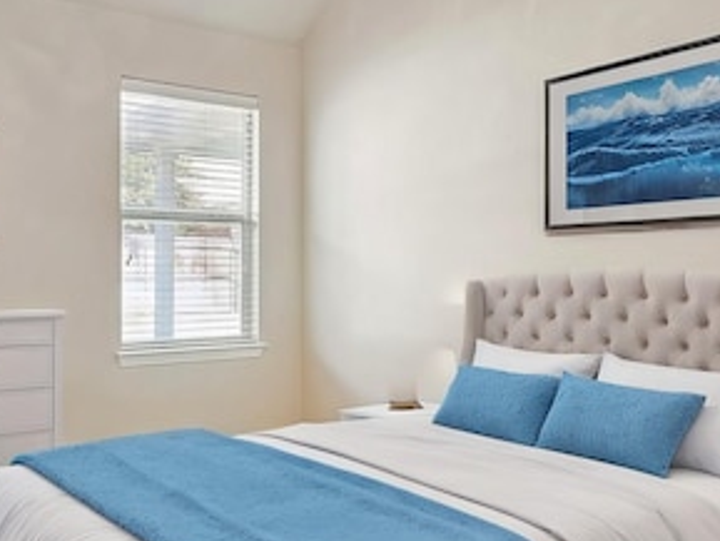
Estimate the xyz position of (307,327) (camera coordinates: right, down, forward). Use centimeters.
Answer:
(-37, 38, 549)

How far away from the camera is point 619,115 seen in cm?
369

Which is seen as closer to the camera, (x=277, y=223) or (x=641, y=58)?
(x=641, y=58)

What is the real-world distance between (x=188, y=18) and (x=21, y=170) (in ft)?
4.63

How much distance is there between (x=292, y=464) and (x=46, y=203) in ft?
8.38

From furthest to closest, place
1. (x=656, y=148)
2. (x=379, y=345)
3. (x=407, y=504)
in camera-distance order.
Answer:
(x=379, y=345) > (x=656, y=148) > (x=407, y=504)

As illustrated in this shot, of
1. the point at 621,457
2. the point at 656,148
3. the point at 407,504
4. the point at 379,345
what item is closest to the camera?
the point at 407,504

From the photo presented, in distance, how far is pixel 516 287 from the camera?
4.04m

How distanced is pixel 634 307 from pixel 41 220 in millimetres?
3033

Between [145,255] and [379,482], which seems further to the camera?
[145,255]

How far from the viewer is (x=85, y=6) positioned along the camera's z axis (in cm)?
454

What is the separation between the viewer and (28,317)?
395 centimetres

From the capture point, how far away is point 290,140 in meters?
5.44

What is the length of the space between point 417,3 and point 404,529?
331cm

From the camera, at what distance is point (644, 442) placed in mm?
2877

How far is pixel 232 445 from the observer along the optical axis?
292 centimetres

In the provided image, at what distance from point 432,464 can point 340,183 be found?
8.89ft

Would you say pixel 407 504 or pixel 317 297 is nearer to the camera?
pixel 407 504

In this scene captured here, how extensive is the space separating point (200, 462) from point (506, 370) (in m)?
1.51

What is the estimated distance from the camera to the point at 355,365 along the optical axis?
5.10 m

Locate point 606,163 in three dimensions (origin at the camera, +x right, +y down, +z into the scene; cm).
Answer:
(104, -46, 374)

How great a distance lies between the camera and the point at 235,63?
17.0 ft

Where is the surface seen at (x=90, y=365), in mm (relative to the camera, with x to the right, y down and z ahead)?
(-1558, 547, 4584)
